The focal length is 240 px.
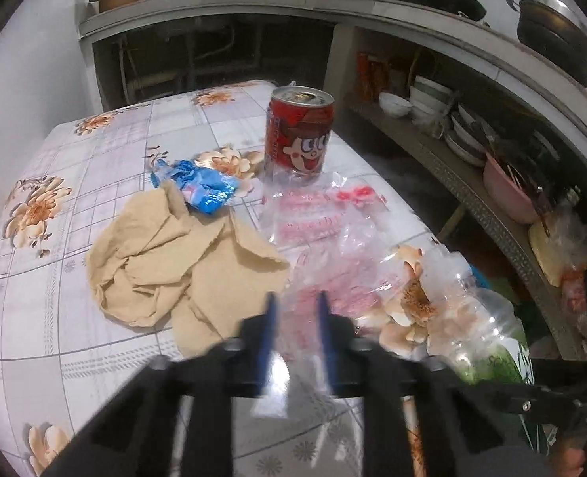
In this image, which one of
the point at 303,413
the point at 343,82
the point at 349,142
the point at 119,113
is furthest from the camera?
the point at 349,142

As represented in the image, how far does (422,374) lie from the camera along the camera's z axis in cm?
6.4

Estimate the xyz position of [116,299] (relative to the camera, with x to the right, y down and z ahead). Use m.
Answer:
(-0.132, 0.045, 0.142)

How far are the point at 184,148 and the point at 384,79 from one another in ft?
2.907

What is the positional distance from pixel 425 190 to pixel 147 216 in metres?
1.164

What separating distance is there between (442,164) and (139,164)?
0.723m

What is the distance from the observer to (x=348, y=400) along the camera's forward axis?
12.8cm

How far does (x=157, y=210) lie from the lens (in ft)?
0.595

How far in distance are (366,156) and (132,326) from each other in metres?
1.209

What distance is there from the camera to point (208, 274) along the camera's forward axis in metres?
0.164

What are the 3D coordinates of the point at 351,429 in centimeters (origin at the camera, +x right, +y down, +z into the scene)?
(3.6, 12.0, 11.5)

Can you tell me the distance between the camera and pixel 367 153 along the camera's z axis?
1.159m

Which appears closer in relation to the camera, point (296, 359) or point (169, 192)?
point (296, 359)

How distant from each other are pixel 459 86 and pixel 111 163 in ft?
4.121

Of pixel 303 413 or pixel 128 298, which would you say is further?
pixel 128 298

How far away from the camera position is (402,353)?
0.493ft

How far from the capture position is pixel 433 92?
2.095ft

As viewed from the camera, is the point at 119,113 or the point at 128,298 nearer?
the point at 128,298

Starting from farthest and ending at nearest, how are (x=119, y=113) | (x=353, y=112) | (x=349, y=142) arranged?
(x=349, y=142) → (x=353, y=112) → (x=119, y=113)

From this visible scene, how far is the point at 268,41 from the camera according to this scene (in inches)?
38.01

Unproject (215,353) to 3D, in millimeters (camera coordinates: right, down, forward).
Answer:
(-27, 40, 75)

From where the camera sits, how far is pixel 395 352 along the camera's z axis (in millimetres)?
151

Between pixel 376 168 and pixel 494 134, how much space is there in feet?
1.958
